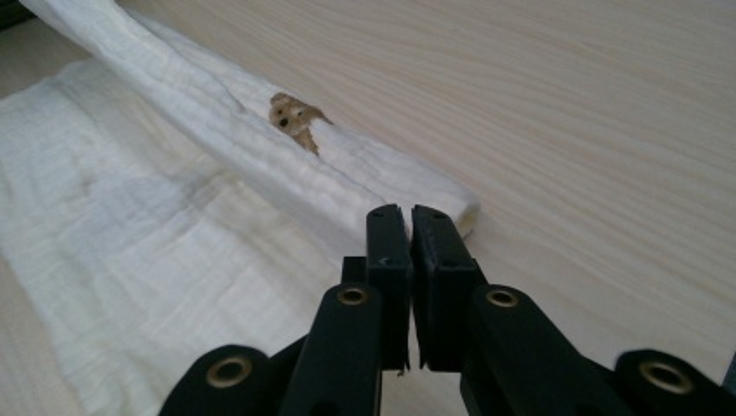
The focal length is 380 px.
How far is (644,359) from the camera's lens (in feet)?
0.188

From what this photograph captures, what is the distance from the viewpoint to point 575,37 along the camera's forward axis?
254 mm

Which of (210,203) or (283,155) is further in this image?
(210,203)

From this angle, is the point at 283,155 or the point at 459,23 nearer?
the point at 283,155

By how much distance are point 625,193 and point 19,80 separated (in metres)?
0.396

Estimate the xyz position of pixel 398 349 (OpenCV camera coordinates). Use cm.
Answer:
(0.7, 2.9, 7.8)

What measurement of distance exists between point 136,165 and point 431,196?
0.169 metres

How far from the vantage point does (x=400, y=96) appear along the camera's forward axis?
9.11 inches

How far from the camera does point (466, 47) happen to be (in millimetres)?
255

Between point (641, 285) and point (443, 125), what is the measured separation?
122 mm

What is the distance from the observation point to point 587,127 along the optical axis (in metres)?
0.207

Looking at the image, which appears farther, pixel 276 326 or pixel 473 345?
pixel 276 326

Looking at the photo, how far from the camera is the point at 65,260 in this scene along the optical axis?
0.182m

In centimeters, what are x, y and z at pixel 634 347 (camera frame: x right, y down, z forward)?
(10.3, 5.3, 14.3)

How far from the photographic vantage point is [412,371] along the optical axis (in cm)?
14.2

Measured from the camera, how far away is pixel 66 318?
0.543ft

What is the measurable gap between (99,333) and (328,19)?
0.249 m

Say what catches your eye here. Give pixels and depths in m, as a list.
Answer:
- cloth (131, 226): 0.191 m
